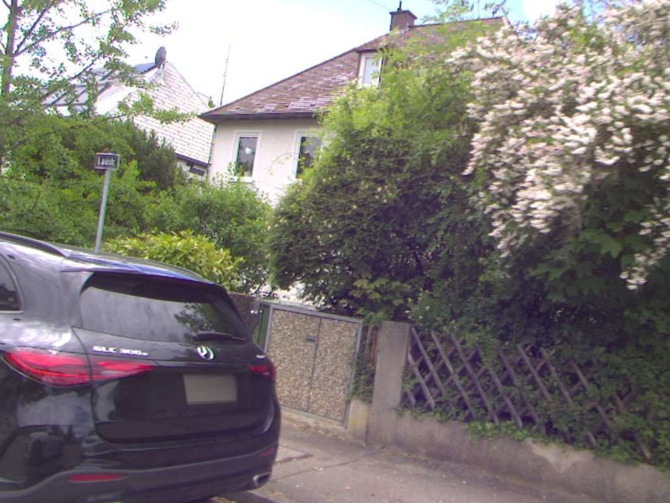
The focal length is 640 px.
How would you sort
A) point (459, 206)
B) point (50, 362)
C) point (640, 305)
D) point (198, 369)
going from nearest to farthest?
point (50, 362) → point (198, 369) → point (640, 305) → point (459, 206)

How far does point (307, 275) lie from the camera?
7.45m

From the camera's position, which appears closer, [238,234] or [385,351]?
[385,351]

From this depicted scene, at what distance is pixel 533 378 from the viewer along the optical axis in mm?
5363

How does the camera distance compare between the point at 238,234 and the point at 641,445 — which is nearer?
the point at 641,445

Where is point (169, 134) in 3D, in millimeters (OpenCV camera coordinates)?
(-7225, -4897, 29731)

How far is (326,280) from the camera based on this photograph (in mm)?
6840

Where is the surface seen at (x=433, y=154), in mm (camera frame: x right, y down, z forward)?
(851, -797, 5493)

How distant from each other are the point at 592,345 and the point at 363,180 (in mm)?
2709

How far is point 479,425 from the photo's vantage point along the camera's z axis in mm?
5530

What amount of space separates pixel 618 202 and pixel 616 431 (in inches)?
73.3

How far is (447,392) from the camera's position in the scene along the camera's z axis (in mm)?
5829

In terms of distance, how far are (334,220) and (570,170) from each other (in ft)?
10.7

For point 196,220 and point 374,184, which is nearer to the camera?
point 374,184

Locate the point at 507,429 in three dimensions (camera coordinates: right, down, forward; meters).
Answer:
(1.53, 1.52, 5.42)

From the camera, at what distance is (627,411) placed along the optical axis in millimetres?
4825

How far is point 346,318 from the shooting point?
21.9ft

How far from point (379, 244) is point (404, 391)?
1426 millimetres

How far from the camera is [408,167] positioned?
6.07 m

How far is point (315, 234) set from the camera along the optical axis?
6.85 m

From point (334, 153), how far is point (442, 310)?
186cm

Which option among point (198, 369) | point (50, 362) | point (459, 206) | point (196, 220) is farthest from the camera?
point (196, 220)

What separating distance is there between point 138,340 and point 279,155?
1779cm
